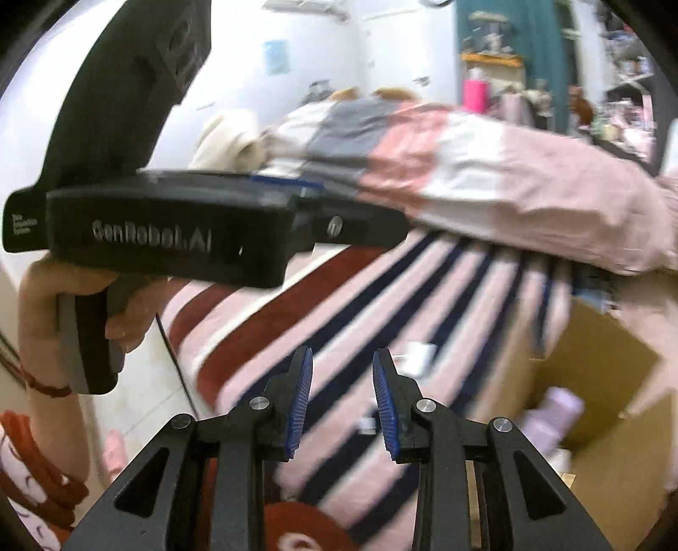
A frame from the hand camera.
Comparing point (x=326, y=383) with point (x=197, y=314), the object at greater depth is point (x=197, y=314).
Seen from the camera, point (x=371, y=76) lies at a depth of 2563 mm.
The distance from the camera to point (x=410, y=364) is 318 mm.
